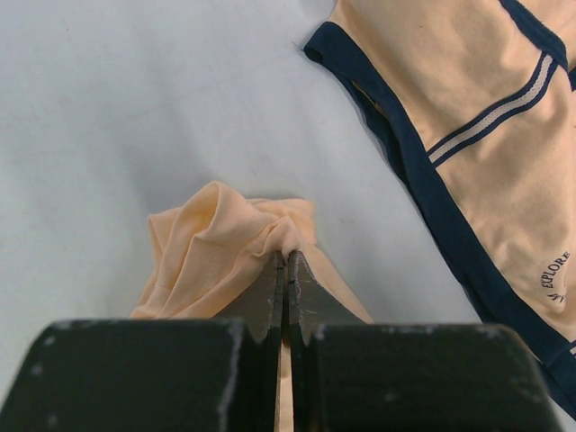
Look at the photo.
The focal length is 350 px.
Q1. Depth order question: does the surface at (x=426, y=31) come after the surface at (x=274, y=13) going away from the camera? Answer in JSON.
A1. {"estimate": false}

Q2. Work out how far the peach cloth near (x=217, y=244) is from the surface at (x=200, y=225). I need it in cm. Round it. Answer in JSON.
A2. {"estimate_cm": 1}

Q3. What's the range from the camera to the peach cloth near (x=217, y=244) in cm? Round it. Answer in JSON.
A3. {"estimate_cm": 14}

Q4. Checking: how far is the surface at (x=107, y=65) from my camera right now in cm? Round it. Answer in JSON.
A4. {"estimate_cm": 14}

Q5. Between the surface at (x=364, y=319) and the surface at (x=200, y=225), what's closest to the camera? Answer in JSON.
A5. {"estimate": "surface at (x=200, y=225)"}

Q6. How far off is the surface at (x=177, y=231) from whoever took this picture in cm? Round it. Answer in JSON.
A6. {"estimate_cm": 14}

